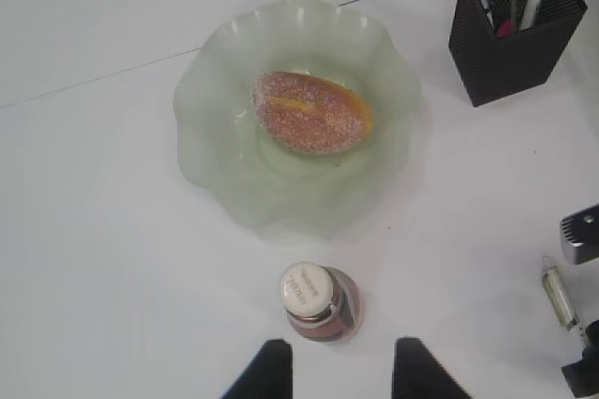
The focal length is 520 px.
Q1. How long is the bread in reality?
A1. 4.2in

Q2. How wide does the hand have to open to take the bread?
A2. 2.6in

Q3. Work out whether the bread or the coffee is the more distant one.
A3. The bread

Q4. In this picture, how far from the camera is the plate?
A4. 18.9in

